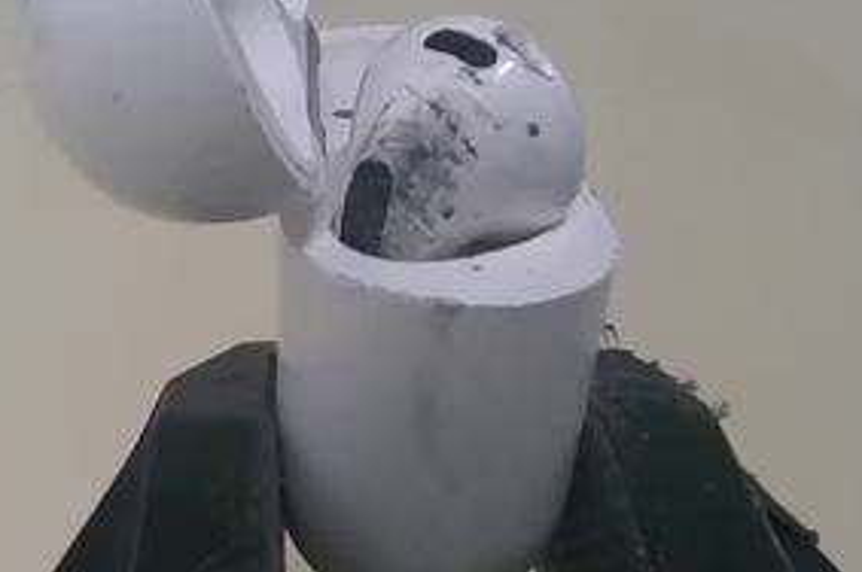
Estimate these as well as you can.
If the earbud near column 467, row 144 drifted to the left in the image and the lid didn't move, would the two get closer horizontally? yes
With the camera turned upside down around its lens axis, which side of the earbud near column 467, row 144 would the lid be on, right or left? right
